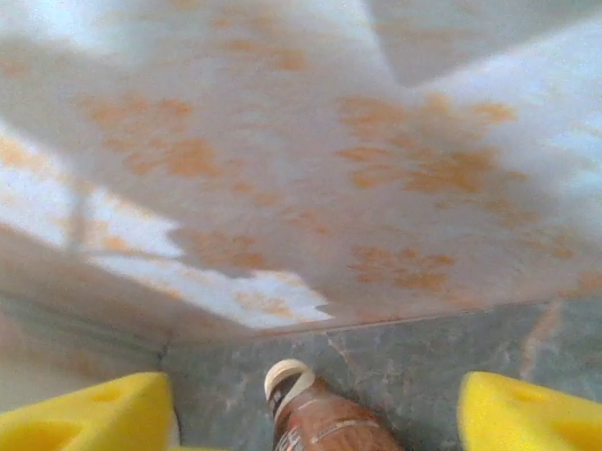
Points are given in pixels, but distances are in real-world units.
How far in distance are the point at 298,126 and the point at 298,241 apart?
85 mm

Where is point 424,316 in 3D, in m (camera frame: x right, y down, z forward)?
(0.066, 0.049, 0.237)

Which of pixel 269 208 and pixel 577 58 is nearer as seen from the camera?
pixel 577 58

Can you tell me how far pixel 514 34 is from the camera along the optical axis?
90 mm

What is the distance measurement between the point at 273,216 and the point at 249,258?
0.202 ft

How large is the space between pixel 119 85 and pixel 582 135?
131mm

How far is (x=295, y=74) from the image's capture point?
116mm

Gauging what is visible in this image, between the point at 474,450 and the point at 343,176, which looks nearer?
the point at 474,450

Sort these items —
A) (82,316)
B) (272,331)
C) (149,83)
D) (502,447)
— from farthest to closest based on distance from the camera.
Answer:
(82,316) → (272,331) → (149,83) → (502,447)

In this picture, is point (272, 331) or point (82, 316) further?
point (82, 316)

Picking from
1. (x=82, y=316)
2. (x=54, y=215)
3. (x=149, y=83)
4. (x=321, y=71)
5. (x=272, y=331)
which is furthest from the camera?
(x=82, y=316)

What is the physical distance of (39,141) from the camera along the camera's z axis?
183 millimetres

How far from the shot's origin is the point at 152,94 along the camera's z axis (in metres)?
0.137

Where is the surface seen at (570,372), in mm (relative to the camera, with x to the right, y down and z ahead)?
(100, 55, 161)

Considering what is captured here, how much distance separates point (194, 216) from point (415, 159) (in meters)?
0.117

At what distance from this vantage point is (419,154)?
13.2cm

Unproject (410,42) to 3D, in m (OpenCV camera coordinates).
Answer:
(0.024, -0.041, 0.098)

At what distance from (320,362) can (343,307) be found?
0.146 feet

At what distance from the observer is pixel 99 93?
144mm

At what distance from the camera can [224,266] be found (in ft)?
0.889

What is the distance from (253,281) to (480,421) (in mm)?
209

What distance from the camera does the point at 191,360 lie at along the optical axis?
51.4 cm

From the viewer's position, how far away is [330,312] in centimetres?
29.8
